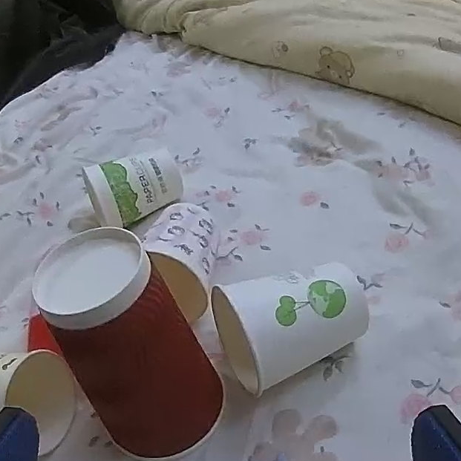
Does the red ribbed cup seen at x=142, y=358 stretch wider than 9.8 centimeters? nope
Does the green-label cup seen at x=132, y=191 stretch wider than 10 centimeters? nope
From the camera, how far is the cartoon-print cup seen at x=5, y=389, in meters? I'd say 0.247 meters.
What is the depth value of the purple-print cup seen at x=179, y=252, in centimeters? 30.4 centimeters.
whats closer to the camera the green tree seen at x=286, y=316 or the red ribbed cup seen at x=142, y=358 Going with the red ribbed cup.
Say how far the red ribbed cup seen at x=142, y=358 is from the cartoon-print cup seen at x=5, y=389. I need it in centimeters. Estimated: 10.0 centimeters.
